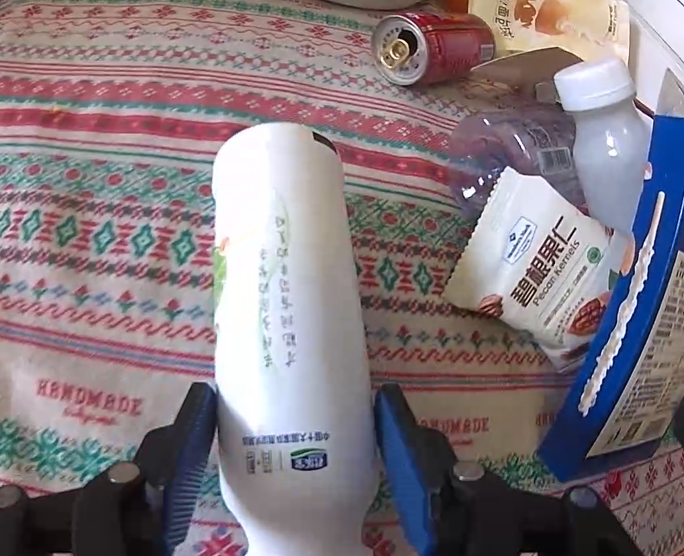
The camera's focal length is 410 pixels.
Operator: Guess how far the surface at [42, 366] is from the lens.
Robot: 11.5 centimeters.
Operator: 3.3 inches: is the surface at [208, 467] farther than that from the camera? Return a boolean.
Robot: True
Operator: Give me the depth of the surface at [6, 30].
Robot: 17.8 centimeters.
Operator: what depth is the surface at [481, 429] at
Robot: 16.0 centimeters.
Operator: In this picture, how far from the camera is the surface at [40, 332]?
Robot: 12.0 centimeters.
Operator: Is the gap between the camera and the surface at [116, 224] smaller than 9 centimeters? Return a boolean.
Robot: False
